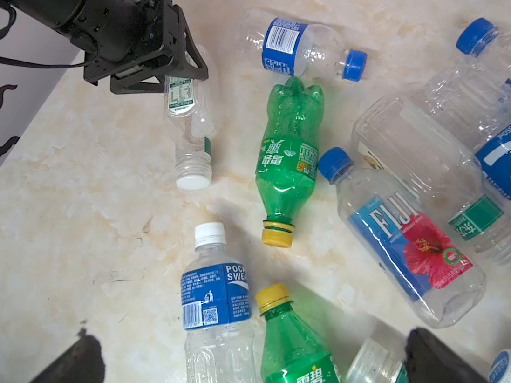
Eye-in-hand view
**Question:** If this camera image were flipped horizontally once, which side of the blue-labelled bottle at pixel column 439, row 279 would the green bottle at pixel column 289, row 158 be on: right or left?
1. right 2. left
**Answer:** 1.

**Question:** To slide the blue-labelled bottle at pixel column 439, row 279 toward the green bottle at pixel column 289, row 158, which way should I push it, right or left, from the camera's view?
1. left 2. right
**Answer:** 1.

